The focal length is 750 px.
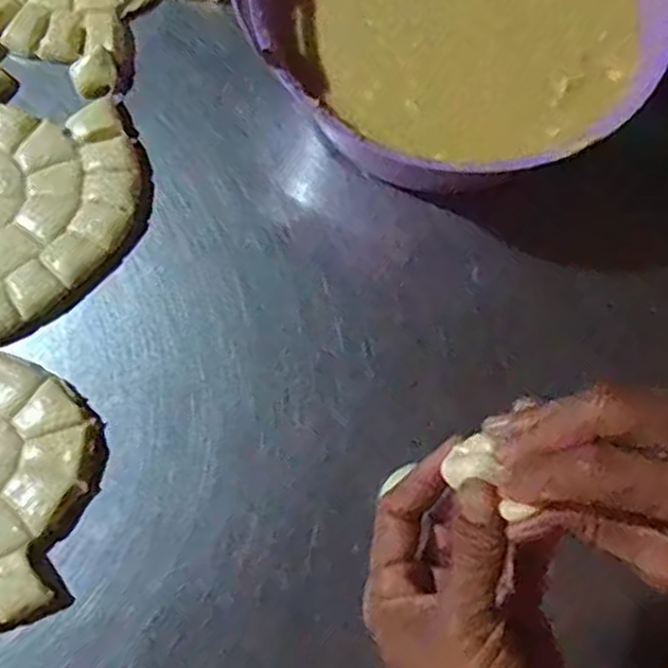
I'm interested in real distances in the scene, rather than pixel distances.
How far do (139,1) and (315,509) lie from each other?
0.439m

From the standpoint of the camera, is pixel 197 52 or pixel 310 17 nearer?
pixel 310 17

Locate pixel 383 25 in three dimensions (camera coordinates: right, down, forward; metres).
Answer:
(0.035, -0.218, 0.520)

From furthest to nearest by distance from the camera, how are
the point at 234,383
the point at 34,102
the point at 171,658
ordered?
the point at 34,102
the point at 234,383
the point at 171,658

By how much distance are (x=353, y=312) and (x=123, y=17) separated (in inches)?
12.61

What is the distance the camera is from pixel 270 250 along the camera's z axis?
0.565 metres

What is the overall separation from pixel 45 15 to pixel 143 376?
320 mm

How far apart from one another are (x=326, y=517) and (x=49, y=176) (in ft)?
1.076

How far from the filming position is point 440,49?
20.26 inches

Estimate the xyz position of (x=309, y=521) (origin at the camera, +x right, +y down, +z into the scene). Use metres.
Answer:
(-0.017, 0.125, 0.510)

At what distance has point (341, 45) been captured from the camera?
0.514 meters

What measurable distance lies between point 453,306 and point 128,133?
0.955 ft

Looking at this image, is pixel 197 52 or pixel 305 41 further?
pixel 197 52

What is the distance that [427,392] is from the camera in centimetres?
53.6

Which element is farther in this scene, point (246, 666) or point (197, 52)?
point (197, 52)

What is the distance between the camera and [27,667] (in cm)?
47.1

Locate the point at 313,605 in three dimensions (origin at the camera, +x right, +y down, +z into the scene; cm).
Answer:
(-1.4, 17.6, 49.5)

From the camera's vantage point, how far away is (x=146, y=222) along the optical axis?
0.565 m

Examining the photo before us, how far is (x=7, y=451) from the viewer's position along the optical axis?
0.502 metres

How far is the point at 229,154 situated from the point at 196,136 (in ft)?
0.104

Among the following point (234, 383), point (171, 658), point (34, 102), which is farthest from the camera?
point (34, 102)

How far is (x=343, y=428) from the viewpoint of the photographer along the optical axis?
52.3 centimetres

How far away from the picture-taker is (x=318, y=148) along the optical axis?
58.5cm
